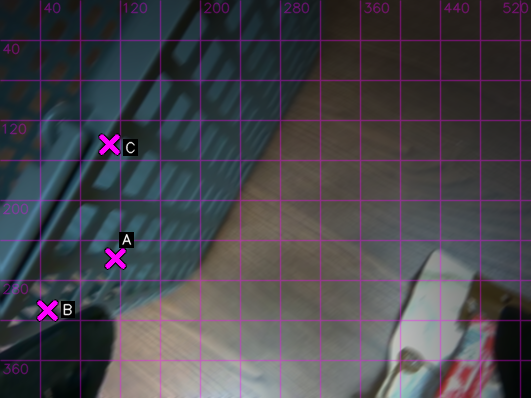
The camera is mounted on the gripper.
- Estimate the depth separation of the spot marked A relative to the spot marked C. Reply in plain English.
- It's 7.2cm deeper.
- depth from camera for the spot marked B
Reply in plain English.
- Roughly 18.5cm from the viewpoint.
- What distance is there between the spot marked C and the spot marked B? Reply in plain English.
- 9.4cm
